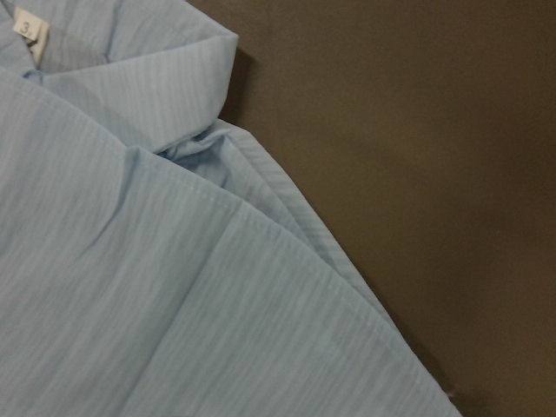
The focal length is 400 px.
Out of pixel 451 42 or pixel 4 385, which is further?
pixel 4 385

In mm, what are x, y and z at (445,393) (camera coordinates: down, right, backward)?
(79, 71, -170)

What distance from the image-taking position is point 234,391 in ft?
0.612

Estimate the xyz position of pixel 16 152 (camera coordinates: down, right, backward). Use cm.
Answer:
(-2.9, -13.9, -21.2)

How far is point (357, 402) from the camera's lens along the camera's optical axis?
0.175 meters

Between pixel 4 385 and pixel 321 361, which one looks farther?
pixel 4 385

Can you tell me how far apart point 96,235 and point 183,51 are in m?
0.100

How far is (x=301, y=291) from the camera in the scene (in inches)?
7.11

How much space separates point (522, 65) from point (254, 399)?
18.6cm

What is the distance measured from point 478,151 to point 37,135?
214 millimetres

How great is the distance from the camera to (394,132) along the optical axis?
0.176 metres

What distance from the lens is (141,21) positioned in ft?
0.650

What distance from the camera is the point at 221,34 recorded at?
0.188 m

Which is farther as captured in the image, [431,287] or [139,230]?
[139,230]

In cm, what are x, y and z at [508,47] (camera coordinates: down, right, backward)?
(-6.6, 9.5, -16.6)

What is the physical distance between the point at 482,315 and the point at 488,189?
2.08 inches

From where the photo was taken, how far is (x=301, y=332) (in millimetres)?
181

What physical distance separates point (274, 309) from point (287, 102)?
0.312ft

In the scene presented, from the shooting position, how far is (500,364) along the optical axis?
0.166 meters

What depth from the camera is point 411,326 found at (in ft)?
0.571
